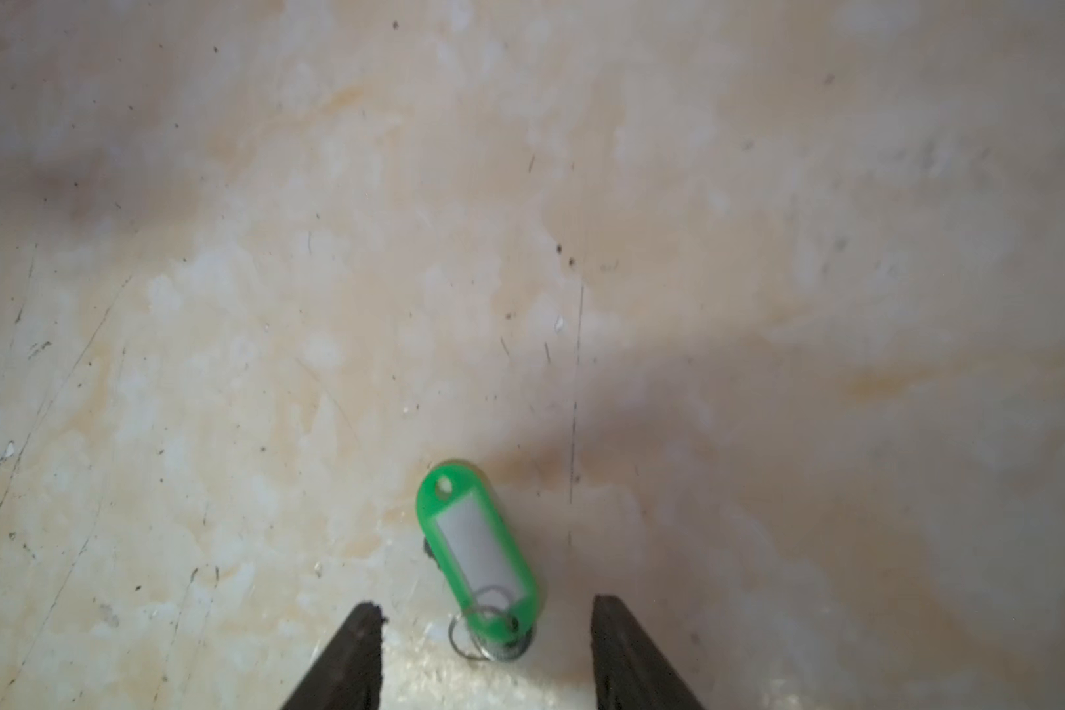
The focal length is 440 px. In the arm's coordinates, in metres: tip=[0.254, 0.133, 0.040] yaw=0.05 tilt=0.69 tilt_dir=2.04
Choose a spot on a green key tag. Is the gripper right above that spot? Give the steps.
Green key tag: pixel (479, 544)
Where the gripper would land: (523, 595)
Gap right in the picture ~ -0.013 m
Gap up in the picture ~ 0.013 m
Picture right, in the arm's axes = (cos(yaw), sin(yaw)) = (cos(0.05), sin(0.05)) = (0.999, 0.050)
Picture up, in the arm's axes = (-sin(yaw), cos(yaw)) = (-0.050, 0.999)
Move = gap right * picture right + gap up * picture up = -0.013 * (0.999, 0.050) + 0.013 * (-0.050, 0.999) = (-0.014, 0.012) m
Target = tip + move = (0.254, 0.133) + (-0.014, 0.012) = (0.240, 0.145) m
Length of the move = sqrt((-0.014)**2 + 0.012**2) = 0.018 m
Lined up (within 0.02 m)? 0.018 < 0.02, so yes
